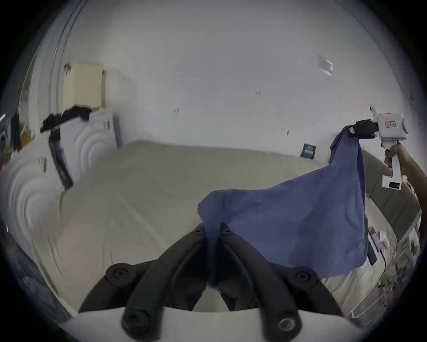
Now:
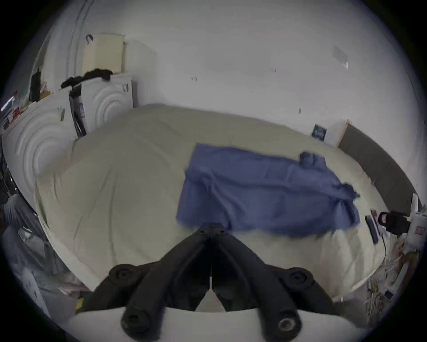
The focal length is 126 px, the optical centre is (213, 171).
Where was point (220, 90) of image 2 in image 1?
[205, 123]
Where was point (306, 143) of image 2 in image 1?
[298, 172]
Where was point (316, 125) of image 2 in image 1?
[305, 145]
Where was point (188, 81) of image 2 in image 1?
[170, 115]
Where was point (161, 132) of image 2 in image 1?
[146, 192]
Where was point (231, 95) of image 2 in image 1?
[216, 127]
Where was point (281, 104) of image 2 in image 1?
[268, 130]
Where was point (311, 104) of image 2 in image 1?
[299, 125]
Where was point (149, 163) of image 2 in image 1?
[140, 242]
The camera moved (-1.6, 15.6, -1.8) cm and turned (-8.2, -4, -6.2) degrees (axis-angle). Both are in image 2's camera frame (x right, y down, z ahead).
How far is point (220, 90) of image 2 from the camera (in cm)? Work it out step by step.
In image 1: (205, 123)
Lens distortion: too large to triangulate
Depth ≈ 91.9 cm
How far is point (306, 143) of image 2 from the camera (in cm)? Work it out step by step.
In image 1: (298, 172)
Lens distortion: too large to triangulate
Depth ≈ 68.5 cm
